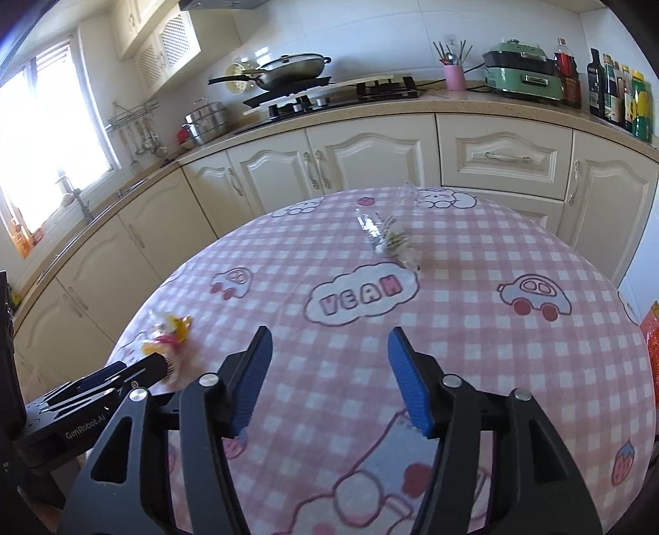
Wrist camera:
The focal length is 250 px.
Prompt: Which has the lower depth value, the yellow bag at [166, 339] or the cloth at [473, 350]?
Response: the cloth

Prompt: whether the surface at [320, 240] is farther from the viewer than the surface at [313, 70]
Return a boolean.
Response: false

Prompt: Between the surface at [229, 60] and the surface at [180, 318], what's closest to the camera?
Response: the surface at [180, 318]

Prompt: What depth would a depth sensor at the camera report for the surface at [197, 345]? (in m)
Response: 0.211 metres

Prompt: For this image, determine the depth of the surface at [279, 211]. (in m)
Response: 0.376 metres

